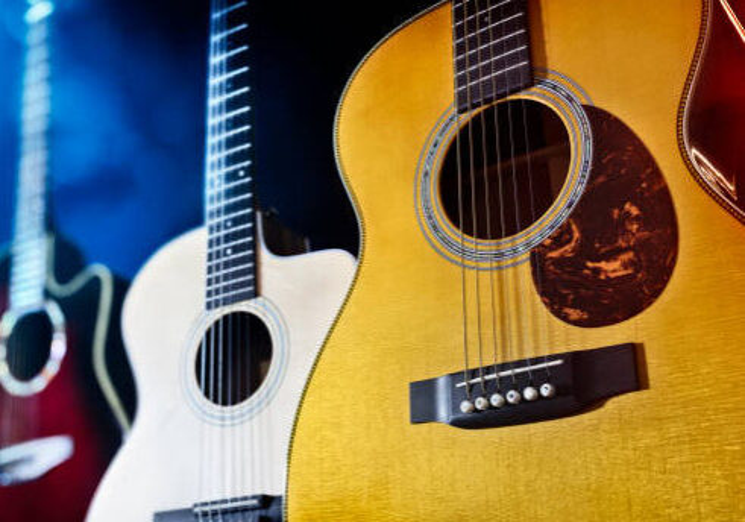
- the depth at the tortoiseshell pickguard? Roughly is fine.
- 886mm
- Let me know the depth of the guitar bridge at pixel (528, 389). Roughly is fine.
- 857mm
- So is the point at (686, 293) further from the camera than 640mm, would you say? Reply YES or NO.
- YES
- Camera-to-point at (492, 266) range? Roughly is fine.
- 925mm
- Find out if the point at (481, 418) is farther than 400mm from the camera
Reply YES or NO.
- YES
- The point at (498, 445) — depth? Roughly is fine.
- 871mm
